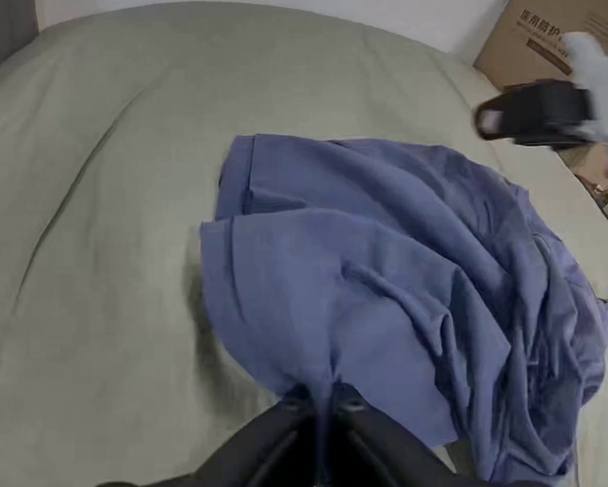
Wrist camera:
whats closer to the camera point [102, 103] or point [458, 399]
Point [458, 399].
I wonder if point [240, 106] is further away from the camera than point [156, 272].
Yes.
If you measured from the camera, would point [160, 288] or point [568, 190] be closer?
Point [160, 288].
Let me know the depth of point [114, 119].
About 0.249 m.
